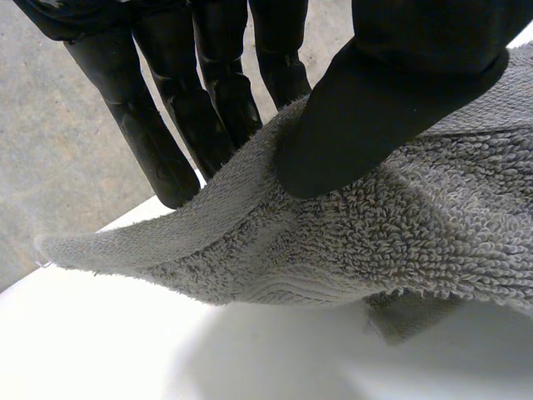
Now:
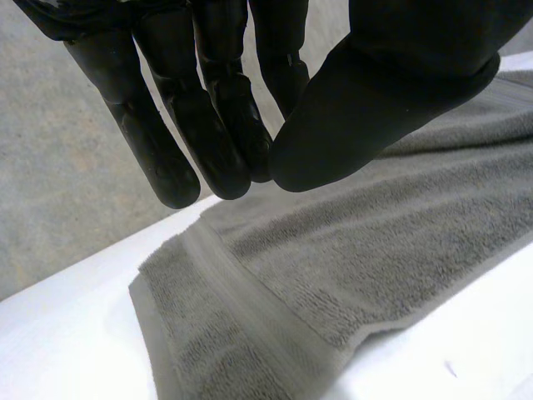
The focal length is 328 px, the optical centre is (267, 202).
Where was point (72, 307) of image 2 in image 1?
[72, 282]
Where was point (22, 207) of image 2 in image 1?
[15, 199]
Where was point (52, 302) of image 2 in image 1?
[55, 281]
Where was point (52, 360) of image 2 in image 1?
[60, 324]
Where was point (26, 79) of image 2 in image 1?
out of view
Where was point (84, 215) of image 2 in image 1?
[75, 201]
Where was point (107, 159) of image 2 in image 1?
[89, 146]
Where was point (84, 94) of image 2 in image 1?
[58, 85]
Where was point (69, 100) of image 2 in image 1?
[44, 92]
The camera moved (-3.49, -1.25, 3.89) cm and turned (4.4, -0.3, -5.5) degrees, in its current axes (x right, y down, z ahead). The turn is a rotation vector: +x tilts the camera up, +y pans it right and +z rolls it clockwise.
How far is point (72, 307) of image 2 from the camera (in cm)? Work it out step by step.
Match in image 1: (72, 282)
Lens distortion: small
With the camera's turn undone = (72, 282) rotated by (-4.4, 0.3, 5.5) degrees = (62, 289)
Shift in y = 289 - 307 = -18 px
Pixels from centre = 289 - 202 = 87 px
Depth = (focal length * move down - pixels from centre * move ahead) / shift = (328 * (-1.25) - 87 * 3.89) / (-18) = (-410 - 338.43) / (-18) = -748.43 / (-18) = 41.6 cm
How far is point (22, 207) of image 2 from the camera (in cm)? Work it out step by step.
Match in image 1: (15, 199)
Lens distortion: small
With the camera's turn undone = (15, 199) rotated by (-4.4, 0.3, 5.5) degrees = (18, 200)
Shift in y = 200 - 207 = -7 px, too small to triangulate
Depth by eye: about 51.5 cm
